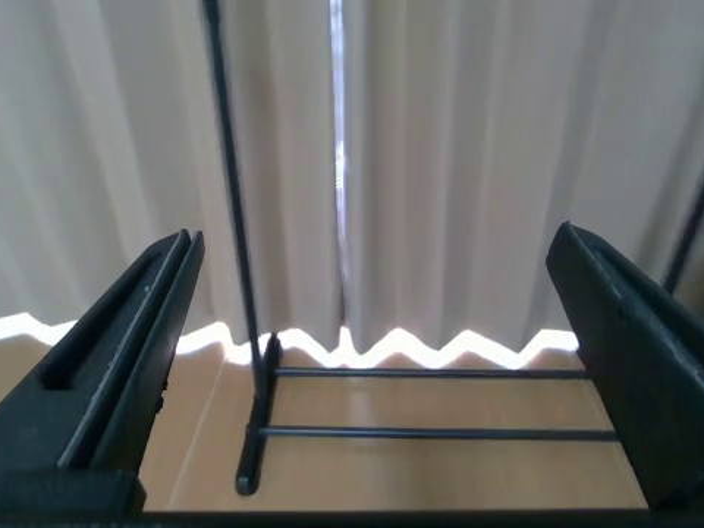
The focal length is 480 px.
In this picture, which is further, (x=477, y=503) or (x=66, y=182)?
(x=66, y=182)

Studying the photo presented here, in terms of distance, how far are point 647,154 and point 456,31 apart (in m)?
0.435

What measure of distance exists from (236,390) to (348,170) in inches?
21.58

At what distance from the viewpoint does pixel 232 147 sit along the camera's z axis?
731 mm

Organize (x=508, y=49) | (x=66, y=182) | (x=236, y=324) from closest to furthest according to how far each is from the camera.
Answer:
(x=508, y=49) → (x=66, y=182) → (x=236, y=324)

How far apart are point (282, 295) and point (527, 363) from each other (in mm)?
595

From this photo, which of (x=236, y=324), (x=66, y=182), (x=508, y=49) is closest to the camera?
(x=508, y=49)

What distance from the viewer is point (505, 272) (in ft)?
3.447

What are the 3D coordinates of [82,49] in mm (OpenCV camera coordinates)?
(-487, -389, 849)

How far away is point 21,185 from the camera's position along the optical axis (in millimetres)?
1007

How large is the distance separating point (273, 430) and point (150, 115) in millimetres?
659

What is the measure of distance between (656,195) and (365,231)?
1.861ft

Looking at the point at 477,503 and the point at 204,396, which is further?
the point at 204,396

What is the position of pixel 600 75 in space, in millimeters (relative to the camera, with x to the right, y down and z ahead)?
(431, -328, 842)

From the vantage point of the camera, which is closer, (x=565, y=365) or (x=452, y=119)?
(x=452, y=119)

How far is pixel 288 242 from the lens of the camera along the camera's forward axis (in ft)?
3.520

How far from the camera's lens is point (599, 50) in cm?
81.4

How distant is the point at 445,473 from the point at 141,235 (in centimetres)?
80.4

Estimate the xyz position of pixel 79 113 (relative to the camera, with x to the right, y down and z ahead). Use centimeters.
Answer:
(-53.8, -29.8, 93.0)

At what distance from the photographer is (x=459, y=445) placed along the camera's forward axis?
0.950 meters

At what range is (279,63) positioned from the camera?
87.0cm

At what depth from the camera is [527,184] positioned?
0.933 m

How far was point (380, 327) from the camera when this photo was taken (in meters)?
1.146
